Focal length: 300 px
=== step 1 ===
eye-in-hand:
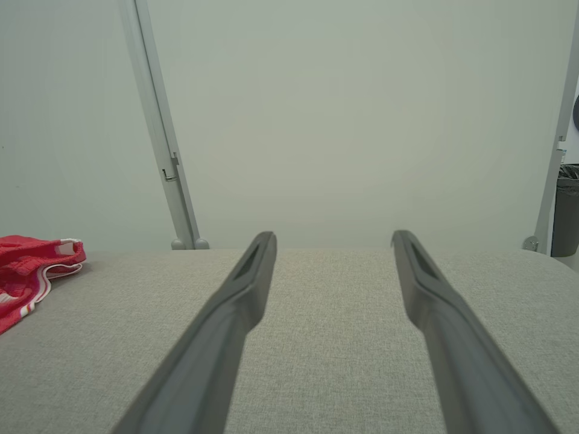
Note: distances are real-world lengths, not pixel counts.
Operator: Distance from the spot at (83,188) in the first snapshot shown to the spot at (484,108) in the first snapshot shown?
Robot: ~106.8 cm
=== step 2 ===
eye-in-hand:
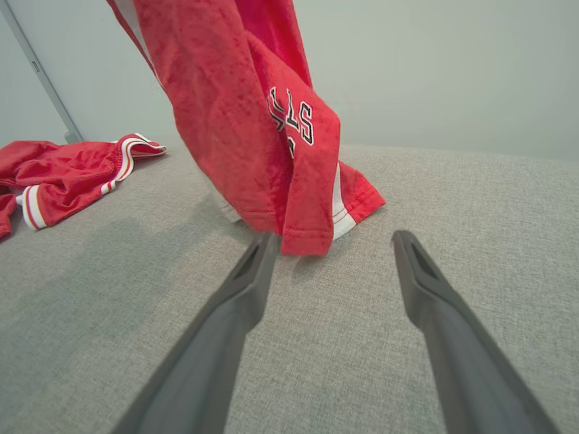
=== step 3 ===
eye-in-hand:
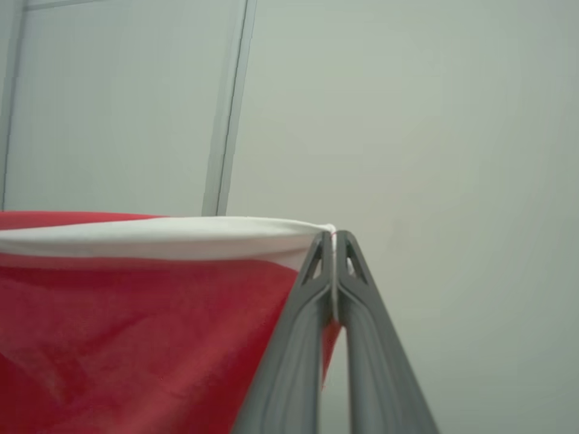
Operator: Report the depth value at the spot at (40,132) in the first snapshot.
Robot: Roughly 85.2 cm from the viewpoint.
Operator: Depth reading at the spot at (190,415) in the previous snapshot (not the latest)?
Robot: Roughly 5.3 cm from the viewpoint.
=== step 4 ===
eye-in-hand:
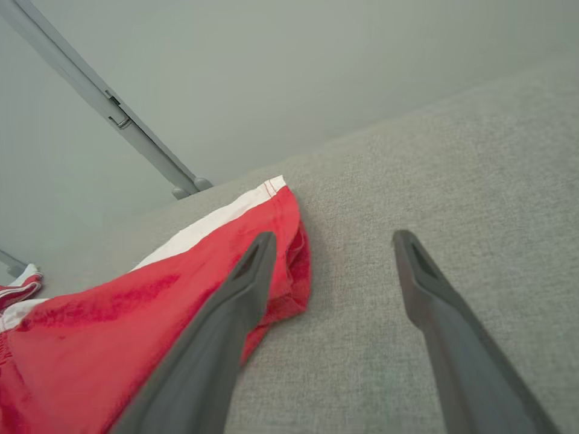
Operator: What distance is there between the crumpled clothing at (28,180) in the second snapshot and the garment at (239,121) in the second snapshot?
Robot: Just about 33.3 cm.
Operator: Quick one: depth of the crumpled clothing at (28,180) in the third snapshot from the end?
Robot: I'd say 37.2 cm.
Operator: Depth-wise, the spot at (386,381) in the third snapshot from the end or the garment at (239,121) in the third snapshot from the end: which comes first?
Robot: The spot at (386,381) in the third snapshot from the end is the nearer one.
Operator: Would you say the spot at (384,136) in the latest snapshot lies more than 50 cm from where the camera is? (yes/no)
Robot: No.
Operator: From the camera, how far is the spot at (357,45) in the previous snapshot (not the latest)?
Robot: I'd say 61.4 cm.
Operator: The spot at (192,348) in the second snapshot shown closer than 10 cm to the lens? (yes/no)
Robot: Yes.
